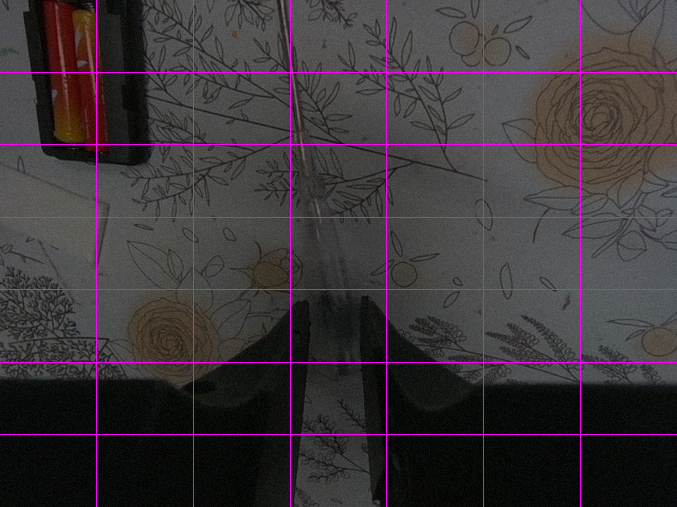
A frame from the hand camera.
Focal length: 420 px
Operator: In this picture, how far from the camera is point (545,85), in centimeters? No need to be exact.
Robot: 12 cm
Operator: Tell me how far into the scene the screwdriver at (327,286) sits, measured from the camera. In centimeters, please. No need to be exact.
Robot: 15 cm
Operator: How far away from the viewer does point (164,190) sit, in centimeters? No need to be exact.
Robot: 15 cm
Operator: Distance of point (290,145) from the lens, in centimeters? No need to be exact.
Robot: 14 cm
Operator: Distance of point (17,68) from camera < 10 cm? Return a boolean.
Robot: false
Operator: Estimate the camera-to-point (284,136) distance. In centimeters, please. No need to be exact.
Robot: 14 cm
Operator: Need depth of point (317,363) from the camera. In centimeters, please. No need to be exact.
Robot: 16 cm
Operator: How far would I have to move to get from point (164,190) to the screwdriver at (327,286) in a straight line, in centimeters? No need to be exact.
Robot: 7 cm
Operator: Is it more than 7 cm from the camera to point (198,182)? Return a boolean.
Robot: true
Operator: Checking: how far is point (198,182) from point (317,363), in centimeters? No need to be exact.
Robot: 8 cm
